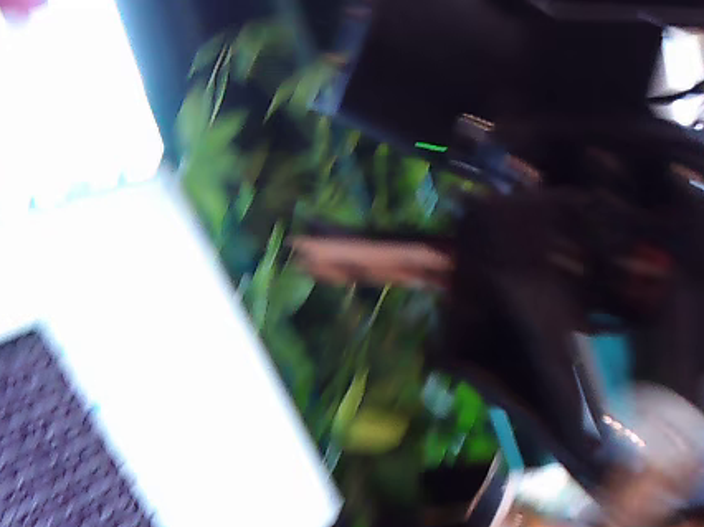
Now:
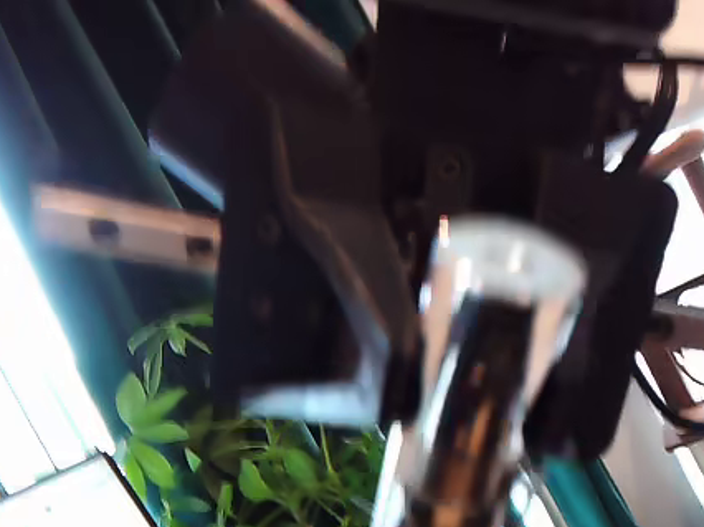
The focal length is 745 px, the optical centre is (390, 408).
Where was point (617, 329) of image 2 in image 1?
moved
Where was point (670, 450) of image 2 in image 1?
out of view
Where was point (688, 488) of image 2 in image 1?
out of view
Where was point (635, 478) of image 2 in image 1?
hidden
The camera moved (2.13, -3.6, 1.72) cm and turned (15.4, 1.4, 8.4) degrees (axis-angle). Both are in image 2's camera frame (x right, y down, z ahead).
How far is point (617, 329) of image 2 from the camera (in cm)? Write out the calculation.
Same point in image 1: it moved, so can't triangulate
Depth by eye: about 15.7 cm
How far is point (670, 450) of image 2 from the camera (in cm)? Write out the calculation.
Same point in image 1: out of view, so can't triangulate
Depth by eye: about 236.9 cm
